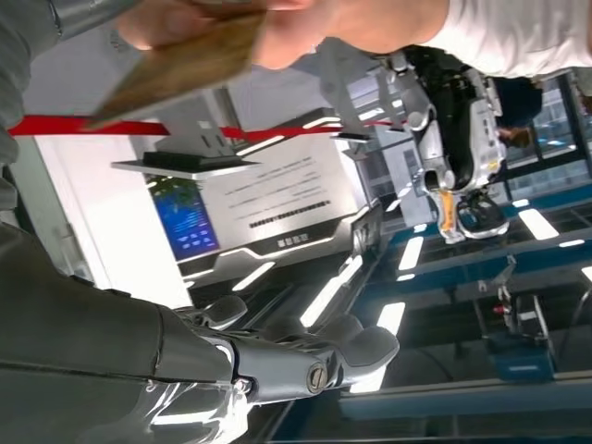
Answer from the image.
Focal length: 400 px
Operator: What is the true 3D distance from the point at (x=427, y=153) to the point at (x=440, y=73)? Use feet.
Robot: 1.3
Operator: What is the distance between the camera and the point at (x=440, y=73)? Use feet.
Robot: 6.0
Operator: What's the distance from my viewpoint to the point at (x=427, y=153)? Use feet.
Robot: 5.9
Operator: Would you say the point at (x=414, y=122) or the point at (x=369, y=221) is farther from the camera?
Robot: point at (x=369, y=221)
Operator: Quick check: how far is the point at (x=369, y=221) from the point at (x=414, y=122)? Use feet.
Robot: 11.7
